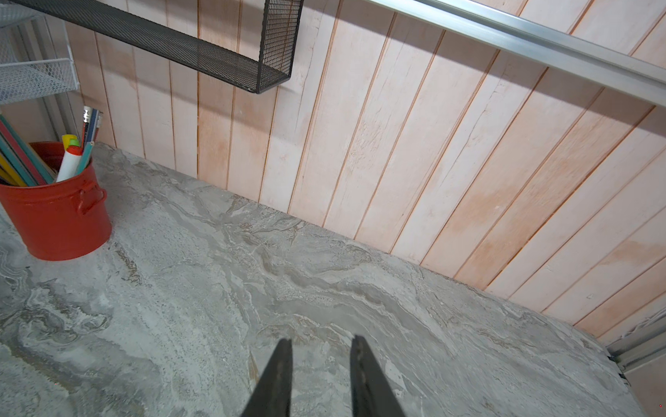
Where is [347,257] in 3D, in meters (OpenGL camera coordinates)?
(0.027, -0.087, -0.501)

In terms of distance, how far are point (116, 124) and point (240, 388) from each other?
53.8 centimetres

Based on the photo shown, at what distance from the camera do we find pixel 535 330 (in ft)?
1.661

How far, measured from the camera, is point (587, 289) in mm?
506

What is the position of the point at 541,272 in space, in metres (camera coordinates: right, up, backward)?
(0.396, -0.112, -0.508)

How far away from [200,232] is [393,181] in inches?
13.82

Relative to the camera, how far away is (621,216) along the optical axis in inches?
16.90

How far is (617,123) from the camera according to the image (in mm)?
369

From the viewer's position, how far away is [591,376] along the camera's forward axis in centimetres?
46.4

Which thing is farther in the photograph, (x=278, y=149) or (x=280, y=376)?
(x=278, y=149)

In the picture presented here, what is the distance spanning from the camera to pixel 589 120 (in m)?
0.373

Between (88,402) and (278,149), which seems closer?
(88,402)

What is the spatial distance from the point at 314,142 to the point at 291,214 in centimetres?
15.9

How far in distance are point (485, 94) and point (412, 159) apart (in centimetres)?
13.2

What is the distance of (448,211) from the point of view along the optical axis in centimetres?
48.1

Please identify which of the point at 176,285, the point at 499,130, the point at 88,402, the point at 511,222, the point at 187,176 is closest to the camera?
the point at 88,402

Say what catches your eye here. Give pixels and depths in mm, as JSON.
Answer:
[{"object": "bucket", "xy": [61, 221], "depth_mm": 310}, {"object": "wall planks", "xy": [409, 157], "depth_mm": 444}]

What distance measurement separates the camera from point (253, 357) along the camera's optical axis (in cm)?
32.3
